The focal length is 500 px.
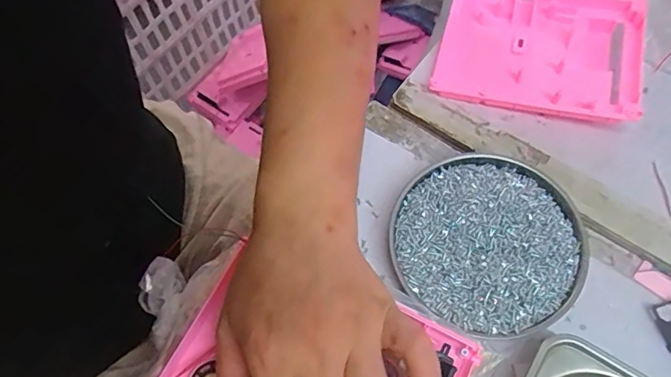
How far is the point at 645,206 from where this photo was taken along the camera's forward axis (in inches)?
14.40

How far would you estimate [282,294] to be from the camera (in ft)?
0.795

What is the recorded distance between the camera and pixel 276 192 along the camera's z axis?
27.8 cm

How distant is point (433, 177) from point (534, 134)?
0.098m

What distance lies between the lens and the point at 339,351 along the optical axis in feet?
0.751

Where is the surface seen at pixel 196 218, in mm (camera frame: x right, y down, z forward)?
(-123, 28, 452)

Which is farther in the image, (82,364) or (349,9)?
(82,364)

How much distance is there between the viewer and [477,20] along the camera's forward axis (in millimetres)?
446

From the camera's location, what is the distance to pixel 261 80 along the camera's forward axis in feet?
3.457

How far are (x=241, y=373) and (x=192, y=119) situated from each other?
0.330 metres

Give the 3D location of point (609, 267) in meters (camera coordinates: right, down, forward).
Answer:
(0.203, 0.058, 0.358)

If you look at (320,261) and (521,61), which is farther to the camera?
(521,61)

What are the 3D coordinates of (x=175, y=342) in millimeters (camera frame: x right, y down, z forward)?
(-98, 95, 306)

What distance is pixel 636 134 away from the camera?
403mm

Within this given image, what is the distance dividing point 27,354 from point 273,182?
0.261m

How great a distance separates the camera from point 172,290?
1.112 feet

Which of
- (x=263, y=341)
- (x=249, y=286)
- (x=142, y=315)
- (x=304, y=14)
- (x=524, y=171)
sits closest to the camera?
(x=263, y=341)

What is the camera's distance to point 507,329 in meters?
0.315

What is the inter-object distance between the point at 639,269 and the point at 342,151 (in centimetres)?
24.0

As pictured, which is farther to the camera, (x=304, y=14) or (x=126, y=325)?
(x=126, y=325)

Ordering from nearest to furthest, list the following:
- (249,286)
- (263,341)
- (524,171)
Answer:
(263,341)
(249,286)
(524,171)

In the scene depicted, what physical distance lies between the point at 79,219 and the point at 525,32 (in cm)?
39.6

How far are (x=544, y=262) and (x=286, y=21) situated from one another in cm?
23.2
